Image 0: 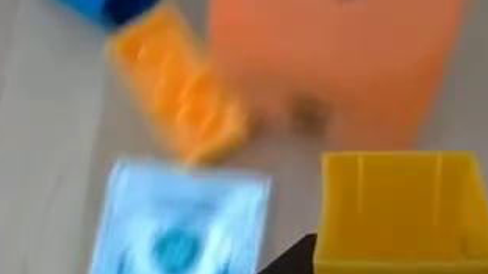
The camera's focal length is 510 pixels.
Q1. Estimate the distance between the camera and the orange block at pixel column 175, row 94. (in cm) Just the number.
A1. 22.2

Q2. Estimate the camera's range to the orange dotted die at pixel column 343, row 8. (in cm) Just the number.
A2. 15.6

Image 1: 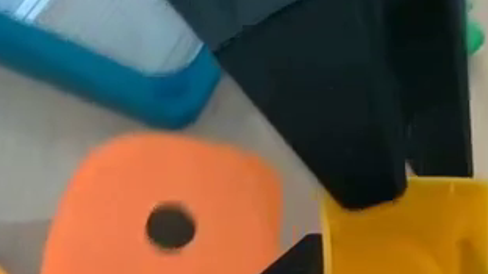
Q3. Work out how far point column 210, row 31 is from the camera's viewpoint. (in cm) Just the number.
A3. 8.8

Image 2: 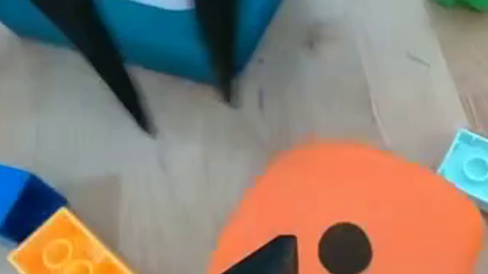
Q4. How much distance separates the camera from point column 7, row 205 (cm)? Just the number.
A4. 25.4

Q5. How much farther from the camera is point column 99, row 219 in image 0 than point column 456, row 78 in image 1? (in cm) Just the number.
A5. 12.2

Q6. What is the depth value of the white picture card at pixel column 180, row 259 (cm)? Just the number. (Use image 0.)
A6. 20.7

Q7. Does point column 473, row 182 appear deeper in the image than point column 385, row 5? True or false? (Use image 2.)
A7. False.

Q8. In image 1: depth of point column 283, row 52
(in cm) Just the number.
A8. 8.2

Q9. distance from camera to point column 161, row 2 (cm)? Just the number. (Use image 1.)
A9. 29.6

